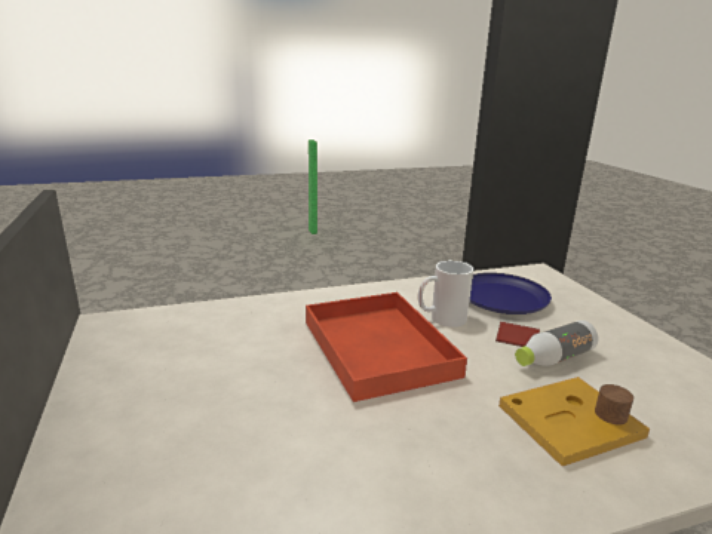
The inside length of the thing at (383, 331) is 251 millimeters.
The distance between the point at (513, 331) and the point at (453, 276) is 159 millimeters.
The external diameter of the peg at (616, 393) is 43 millimeters.
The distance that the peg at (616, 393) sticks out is 37 millimeters.
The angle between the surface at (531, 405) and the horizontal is 0 degrees.
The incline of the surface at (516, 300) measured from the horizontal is 0 degrees.
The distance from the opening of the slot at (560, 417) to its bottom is 4 millimeters.
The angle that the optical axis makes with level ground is 22 degrees.
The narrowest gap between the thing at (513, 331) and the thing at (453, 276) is 62 millimeters.
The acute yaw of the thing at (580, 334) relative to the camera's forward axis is 59 degrees.
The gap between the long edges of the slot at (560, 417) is 20 millimeters.
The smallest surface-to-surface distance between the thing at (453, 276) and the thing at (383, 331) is 13 millimeters.
